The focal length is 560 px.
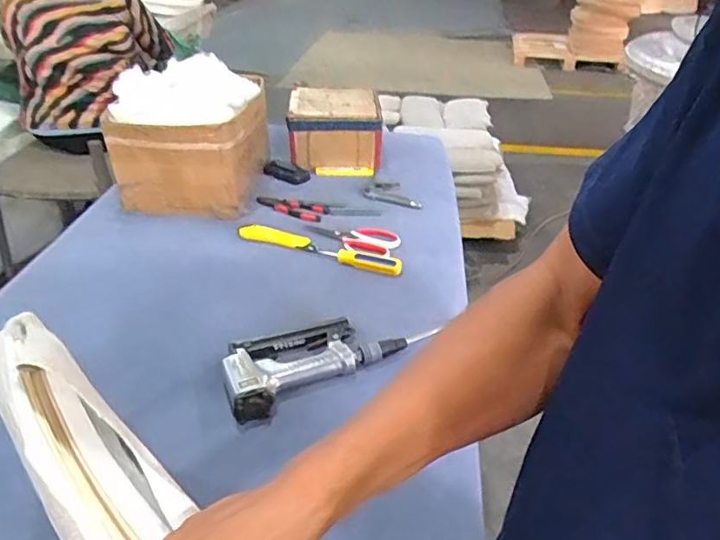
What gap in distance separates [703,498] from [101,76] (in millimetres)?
2267

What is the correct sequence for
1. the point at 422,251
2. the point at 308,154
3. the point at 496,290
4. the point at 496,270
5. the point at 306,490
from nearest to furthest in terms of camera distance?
the point at 306,490 < the point at 496,290 < the point at 422,251 < the point at 308,154 < the point at 496,270

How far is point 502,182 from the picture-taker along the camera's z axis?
98.84 inches

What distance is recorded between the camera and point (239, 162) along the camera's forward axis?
1.097m

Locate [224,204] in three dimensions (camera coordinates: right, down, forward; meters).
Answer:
(-0.268, -0.129, 1.121)

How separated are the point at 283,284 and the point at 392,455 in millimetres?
689

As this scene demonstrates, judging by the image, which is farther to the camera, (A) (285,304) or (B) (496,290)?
(A) (285,304)

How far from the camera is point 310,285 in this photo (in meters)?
0.987

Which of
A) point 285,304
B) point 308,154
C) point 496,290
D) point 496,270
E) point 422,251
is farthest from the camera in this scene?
point 496,270

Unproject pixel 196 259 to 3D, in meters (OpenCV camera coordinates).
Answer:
(-0.307, -0.019, 1.060)

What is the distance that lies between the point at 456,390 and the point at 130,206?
99.6 centimetres

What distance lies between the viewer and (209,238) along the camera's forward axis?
1.117 metres

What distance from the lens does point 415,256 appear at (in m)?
1.077

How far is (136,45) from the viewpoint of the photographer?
2077 mm

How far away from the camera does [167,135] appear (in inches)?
40.60

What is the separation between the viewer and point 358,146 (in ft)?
4.198

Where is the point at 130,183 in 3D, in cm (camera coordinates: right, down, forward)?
(-44.9, -16.9, 111.4)

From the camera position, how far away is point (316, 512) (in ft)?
0.983

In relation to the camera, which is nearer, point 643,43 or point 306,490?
point 306,490

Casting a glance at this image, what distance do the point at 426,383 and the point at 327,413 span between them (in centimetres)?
41.0

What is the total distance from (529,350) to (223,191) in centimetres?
86.3

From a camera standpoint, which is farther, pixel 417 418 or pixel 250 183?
pixel 250 183

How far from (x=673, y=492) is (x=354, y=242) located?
85.1 centimetres
